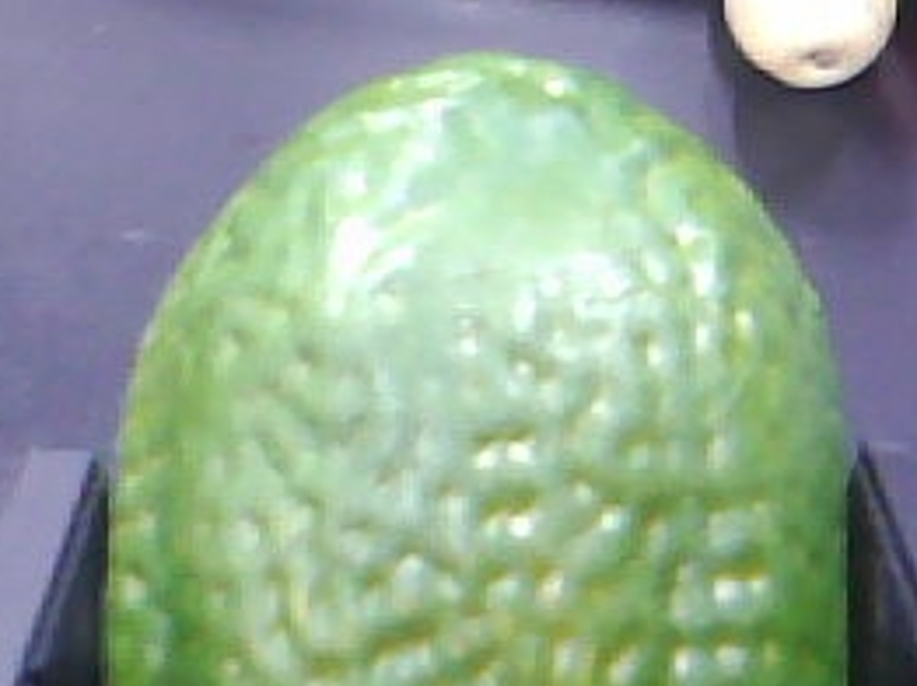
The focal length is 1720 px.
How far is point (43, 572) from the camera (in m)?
0.10
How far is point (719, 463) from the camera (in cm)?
10.7
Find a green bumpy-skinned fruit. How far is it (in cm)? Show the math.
Location: (474, 526)
Endpoints: (110, 528), (845, 528)
Size in pixels = 845 - 110 = 735 px
Physical size ≈ 4.8 cm
Depth = focal length * physical size / size in pixels = 1720 * 4.8 / 735 = 11.2 cm
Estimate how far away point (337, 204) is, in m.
0.12
